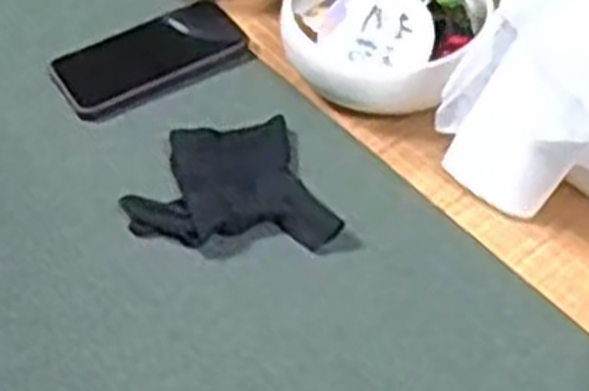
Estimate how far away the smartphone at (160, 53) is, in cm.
85.7
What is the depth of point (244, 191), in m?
0.740
